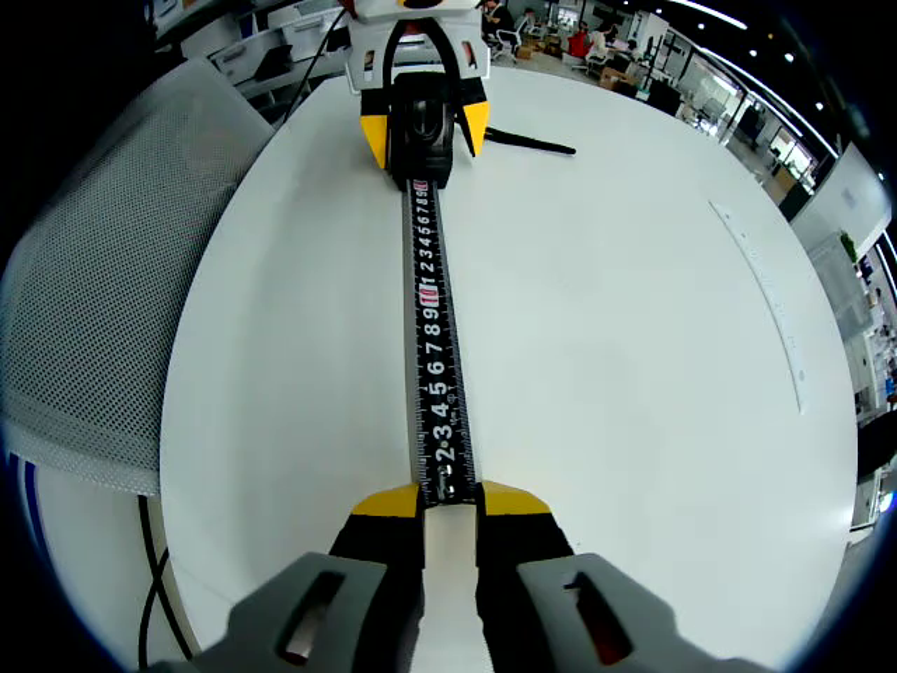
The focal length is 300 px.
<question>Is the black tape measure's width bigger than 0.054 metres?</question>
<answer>no</answer>
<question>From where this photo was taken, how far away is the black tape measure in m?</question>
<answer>Around 0.116 metres.</answer>
